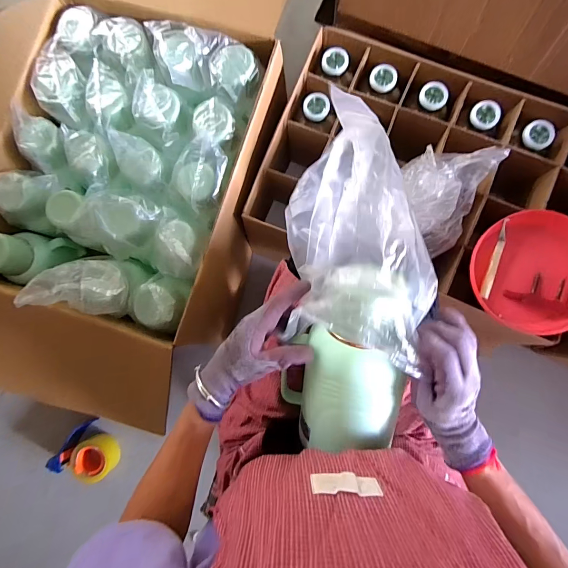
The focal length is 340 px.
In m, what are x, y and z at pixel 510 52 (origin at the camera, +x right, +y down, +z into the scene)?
(0.453, -0.465, 0.681)

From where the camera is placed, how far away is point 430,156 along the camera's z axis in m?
0.661

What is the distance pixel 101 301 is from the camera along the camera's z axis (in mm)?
613

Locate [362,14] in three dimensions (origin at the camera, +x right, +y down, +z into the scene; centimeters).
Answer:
(17.4, -59.4, 75.0)

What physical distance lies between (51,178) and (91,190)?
8.6cm

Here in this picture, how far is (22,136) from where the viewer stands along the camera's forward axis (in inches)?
26.77

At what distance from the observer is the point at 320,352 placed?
1.245 feet

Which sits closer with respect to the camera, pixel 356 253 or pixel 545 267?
pixel 356 253

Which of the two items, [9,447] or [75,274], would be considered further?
[9,447]

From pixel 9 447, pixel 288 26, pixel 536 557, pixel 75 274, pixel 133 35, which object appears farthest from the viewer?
pixel 9 447

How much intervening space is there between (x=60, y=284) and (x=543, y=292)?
2.997ft

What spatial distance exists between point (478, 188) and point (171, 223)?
24.29 inches

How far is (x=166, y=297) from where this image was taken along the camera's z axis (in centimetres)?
63.9

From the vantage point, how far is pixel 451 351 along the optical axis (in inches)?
13.12

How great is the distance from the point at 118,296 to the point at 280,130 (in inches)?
18.57

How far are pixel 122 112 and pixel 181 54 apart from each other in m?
0.170

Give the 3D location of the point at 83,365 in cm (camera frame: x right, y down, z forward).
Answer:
(-51.9, 21.1, 87.9)

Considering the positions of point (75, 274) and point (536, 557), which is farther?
point (75, 274)

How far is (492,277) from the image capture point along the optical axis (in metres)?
0.657

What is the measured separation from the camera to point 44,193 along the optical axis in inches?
27.74

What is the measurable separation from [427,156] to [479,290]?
0.278 metres

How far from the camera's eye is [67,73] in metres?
0.701

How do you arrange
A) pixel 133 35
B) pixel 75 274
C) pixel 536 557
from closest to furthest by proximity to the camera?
pixel 536 557 < pixel 75 274 < pixel 133 35
